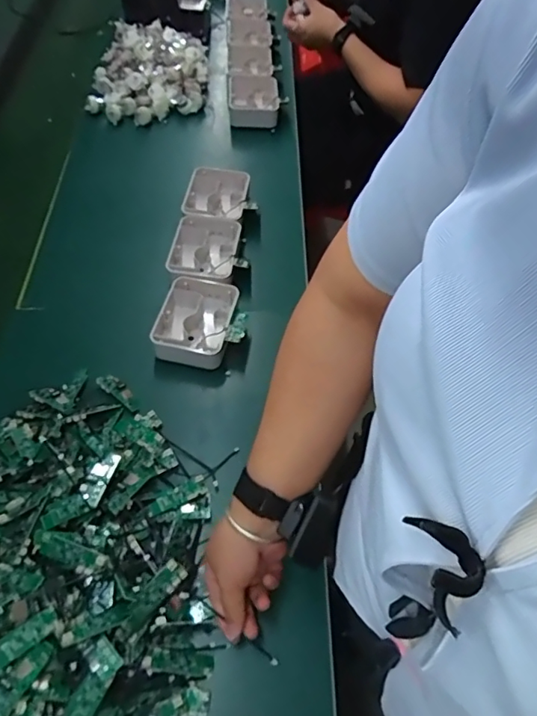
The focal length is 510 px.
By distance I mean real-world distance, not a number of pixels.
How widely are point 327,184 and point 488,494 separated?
108.0 cm

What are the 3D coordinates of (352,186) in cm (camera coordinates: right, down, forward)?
(19.8, -40.3, 119.7)

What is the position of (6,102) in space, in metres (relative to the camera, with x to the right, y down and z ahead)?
(-0.580, -0.566, 1.128)

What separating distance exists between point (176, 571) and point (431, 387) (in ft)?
1.269

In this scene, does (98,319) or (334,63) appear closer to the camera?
(98,319)

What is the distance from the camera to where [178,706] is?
0.481 metres

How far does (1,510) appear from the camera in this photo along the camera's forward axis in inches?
21.65

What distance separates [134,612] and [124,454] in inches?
6.92

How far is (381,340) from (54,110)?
48.04 inches

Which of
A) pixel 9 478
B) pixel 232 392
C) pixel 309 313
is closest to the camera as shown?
pixel 309 313

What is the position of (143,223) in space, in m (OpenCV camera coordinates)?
(-0.264, -0.283, 1.075)

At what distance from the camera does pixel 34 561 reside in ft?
1.678

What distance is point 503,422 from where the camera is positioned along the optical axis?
7.65 inches

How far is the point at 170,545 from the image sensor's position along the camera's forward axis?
0.565 metres

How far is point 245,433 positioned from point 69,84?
990 mm

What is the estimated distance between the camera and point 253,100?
3.299 ft

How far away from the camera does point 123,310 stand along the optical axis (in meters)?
1.073

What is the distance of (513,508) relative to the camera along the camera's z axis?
0.610ft

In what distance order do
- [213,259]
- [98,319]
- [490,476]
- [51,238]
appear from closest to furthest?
[490,476]
[213,259]
[51,238]
[98,319]

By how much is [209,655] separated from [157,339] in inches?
14.74

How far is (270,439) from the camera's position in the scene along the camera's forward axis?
0.443 meters

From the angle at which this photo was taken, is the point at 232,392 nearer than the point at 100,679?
No

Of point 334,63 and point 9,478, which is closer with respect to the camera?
point 9,478
